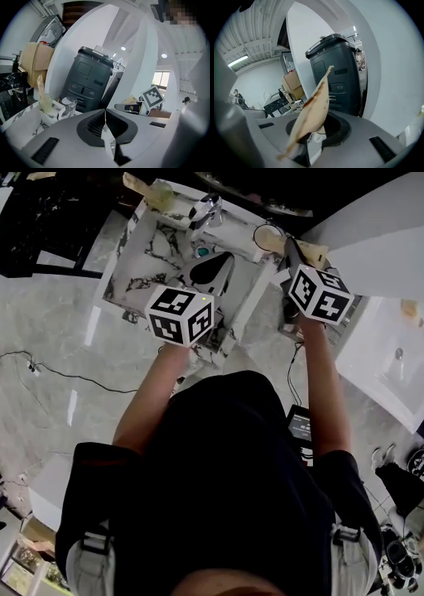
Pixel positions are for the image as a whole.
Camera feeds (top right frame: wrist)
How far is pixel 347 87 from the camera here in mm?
428

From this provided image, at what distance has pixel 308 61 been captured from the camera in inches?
32.53

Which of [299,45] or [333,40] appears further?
[299,45]

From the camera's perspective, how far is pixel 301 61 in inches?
28.55

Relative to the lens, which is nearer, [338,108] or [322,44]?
[322,44]

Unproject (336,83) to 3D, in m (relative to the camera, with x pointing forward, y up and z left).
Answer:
(0.480, 0.003, -0.172)

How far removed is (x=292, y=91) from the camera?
750 millimetres

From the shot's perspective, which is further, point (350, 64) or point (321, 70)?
point (321, 70)

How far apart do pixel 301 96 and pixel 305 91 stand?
0.180 m

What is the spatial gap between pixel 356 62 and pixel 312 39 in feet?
3.488

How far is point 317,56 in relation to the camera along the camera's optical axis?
50.0 cm

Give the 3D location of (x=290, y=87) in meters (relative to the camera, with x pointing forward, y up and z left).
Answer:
(0.716, -0.063, 0.455)

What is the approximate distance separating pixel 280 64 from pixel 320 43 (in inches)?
129.88

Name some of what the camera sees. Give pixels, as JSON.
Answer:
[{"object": "flat tan toothbrush", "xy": [314, 105]}]

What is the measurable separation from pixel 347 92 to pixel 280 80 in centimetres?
328.9

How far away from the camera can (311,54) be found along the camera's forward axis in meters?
0.535

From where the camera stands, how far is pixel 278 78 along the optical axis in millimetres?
2393

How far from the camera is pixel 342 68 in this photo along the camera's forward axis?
1.315 feet
